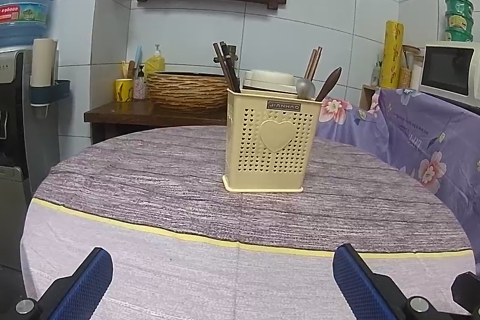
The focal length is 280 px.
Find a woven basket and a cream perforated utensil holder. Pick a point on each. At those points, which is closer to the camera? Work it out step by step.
Woven basket: pixel (176, 90), depth: about 95.5 cm
Cream perforated utensil holder: pixel (270, 130), depth: about 40.1 cm
Depths: 40.1 < 95.5
Closer: cream perforated utensil holder
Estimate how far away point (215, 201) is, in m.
0.40
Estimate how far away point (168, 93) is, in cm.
96.9
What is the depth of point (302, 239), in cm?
32.7
